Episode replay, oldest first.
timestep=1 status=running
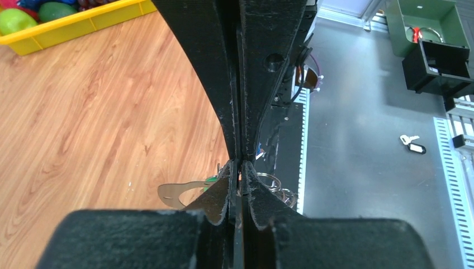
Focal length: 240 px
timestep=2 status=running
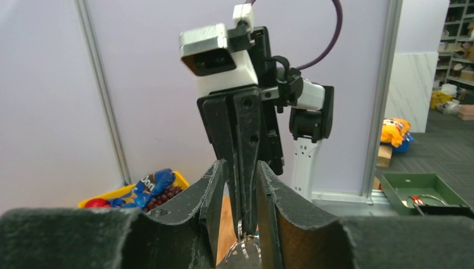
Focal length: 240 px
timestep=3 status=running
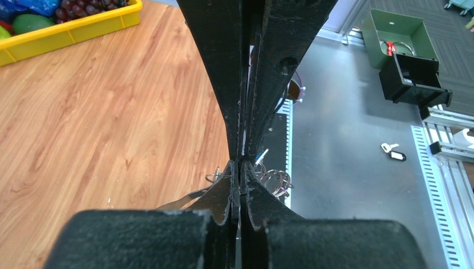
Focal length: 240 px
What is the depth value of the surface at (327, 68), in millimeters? 706 millimeters.
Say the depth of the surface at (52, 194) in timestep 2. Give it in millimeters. 781 millimeters.
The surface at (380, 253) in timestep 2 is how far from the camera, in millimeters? 31 millimeters.
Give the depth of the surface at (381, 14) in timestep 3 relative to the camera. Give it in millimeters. 788 millimeters.
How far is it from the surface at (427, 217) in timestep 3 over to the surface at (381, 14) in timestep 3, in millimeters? 636 millimeters.
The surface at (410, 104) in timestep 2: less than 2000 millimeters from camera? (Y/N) N.
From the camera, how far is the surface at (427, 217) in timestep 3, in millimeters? 531 millimeters.
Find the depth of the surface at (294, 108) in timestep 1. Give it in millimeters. 581 millimeters.
